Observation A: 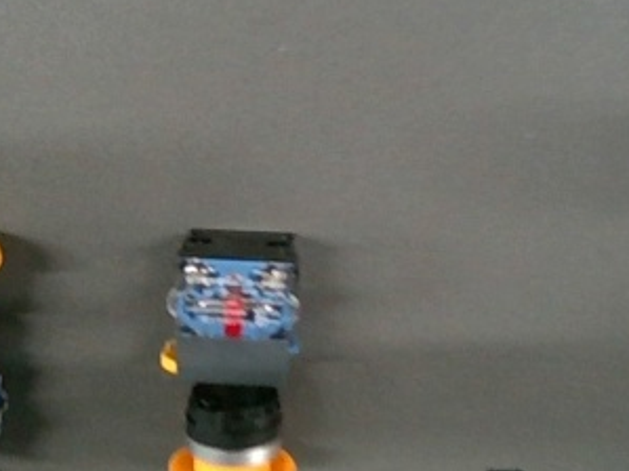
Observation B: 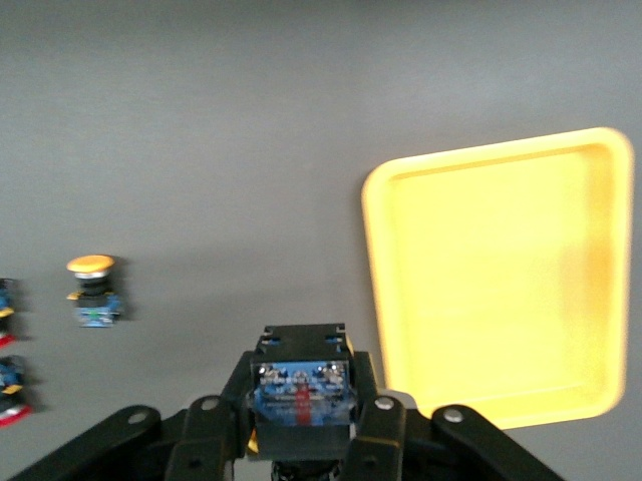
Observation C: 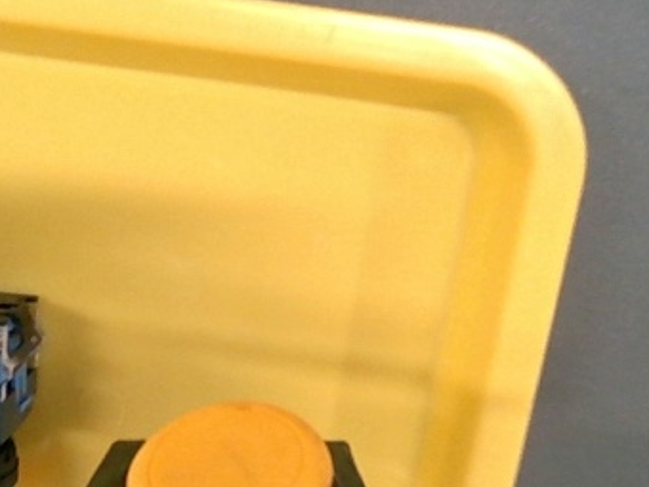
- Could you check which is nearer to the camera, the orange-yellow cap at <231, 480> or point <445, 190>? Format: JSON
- {"answer": "orange-yellow cap at <231, 480>"}
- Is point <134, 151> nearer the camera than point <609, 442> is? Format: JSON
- {"answer": true}
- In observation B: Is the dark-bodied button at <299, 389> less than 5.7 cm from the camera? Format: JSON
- {"answer": false}
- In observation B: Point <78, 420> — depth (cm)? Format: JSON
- {"answer_cm": 49.5}
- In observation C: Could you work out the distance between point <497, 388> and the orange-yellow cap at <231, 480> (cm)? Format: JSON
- {"answer_cm": 12.2}
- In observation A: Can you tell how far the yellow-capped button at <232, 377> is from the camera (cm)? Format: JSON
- {"answer_cm": 23.8}
